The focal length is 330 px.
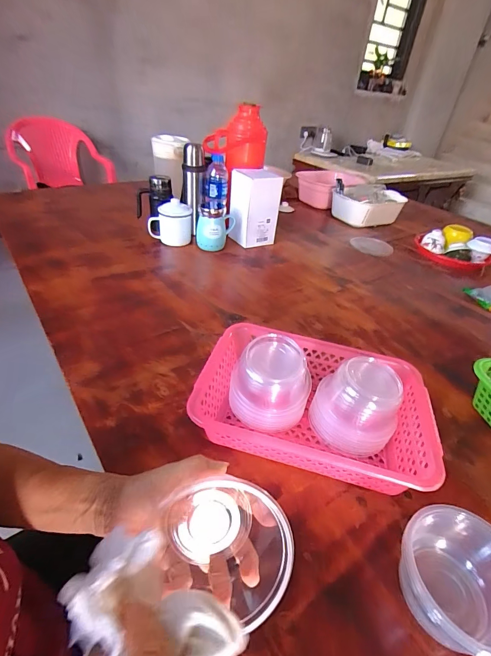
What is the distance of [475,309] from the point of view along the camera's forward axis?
85.6cm

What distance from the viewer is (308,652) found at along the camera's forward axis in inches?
11.62

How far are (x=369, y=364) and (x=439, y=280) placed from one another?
0.698m

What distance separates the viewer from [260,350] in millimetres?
468

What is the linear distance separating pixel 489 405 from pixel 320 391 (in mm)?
265

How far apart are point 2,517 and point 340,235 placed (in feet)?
4.083

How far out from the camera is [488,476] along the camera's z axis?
0.461m

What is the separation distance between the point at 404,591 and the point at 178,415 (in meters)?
0.331

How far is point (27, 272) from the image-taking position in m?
0.781

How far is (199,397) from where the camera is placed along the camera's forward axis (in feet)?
1.401

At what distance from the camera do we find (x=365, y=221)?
4.293 ft

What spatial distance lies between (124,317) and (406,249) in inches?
39.44

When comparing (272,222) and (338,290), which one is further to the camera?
(272,222)

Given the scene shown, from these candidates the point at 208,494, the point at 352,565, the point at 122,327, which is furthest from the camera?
the point at 122,327

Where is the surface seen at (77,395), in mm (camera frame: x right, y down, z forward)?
(-257, 104, 507)

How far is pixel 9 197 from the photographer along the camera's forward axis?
3.811 ft

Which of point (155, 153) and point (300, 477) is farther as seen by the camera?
point (155, 153)

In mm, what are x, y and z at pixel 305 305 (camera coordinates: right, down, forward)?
(143, -55, 791)

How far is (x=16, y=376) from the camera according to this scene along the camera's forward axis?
140.7 centimetres

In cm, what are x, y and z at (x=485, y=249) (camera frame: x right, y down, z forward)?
(79.7, -26.1, 109.8)

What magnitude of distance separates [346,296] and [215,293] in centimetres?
32.6

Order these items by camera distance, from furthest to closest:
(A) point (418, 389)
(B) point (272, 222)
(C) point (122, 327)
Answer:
(B) point (272, 222)
(C) point (122, 327)
(A) point (418, 389)

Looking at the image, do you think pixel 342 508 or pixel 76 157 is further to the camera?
pixel 76 157
